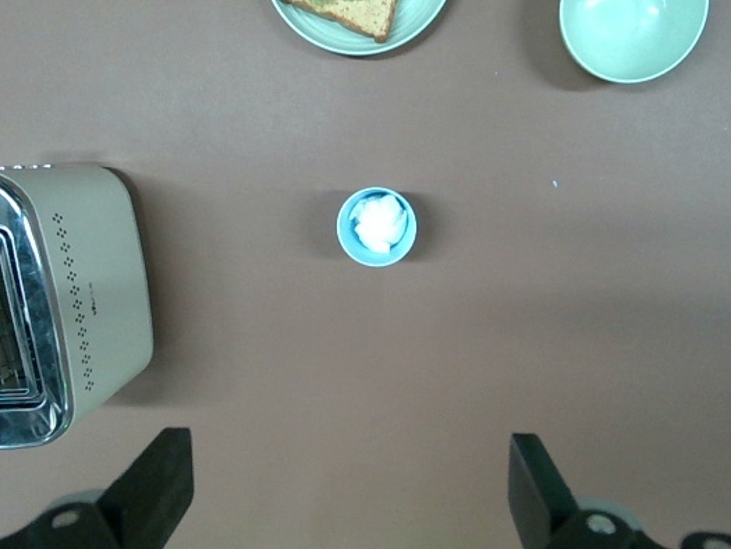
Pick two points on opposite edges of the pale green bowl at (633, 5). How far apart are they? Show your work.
Physical size: about 13.3 cm
Edge pixels: (560, 5), (708, 5)
Size in the image = 708 - 560 = 148 px
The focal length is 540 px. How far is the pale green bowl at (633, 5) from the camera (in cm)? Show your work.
Depth = focal length * physical size / size in the image = 540 * 13.3 / 148 = 48.5 cm
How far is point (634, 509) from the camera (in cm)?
65.2
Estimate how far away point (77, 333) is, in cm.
49.4
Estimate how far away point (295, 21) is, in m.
0.557
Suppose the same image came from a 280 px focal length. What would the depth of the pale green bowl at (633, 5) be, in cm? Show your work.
Depth = focal length * physical size / size in the image = 280 * 13.3 / 148 = 25.2 cm
